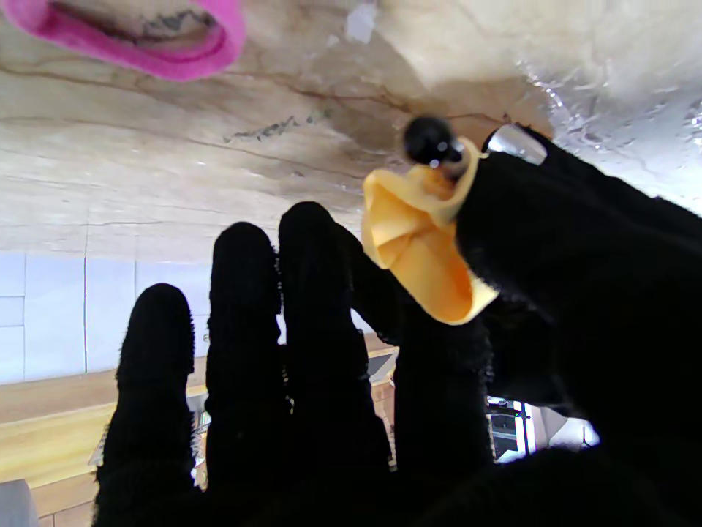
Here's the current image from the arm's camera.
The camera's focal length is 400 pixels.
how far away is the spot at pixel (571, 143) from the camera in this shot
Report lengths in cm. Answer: 17.0 cm
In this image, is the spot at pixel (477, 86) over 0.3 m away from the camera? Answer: no
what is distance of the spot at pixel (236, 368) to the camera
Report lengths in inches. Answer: 3.8 in
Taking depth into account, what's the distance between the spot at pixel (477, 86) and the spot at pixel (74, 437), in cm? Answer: 43.7 cm
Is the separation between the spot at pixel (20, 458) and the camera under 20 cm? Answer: no
